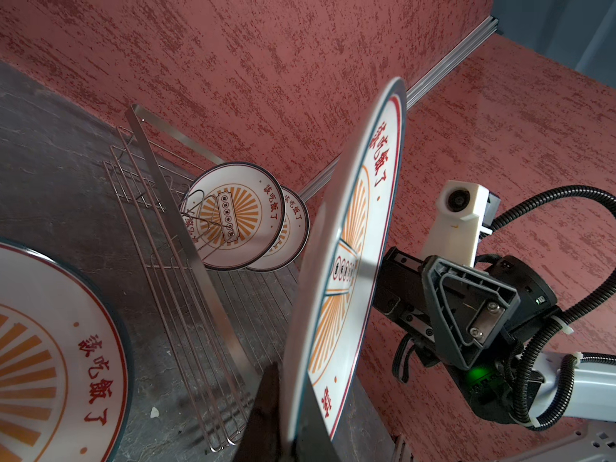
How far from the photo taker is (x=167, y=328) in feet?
0.951

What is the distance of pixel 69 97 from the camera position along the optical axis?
0.419 metres

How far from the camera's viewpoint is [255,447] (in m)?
0.060

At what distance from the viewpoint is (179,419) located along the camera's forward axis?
247 millimetres

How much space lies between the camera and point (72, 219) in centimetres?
27.6

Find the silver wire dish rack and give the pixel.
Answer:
(173, 224)

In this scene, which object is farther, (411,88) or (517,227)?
(411,88)

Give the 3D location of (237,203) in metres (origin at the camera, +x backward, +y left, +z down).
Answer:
(-0.430, 0.120, -0.043)

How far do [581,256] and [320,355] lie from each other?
32.30 inches

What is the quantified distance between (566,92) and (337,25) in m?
0.658

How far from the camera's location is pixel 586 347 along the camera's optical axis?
0.635m

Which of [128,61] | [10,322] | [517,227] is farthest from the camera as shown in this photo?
[517,227]

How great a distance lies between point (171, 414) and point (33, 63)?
0.524 m

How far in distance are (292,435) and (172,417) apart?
251mm

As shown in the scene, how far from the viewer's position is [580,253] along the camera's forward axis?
0.676 m

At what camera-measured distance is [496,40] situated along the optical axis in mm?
876

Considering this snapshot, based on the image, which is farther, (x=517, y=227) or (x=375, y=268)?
(x=517, y=227)

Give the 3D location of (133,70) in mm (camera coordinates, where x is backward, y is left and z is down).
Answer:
(-441, 316, -272)
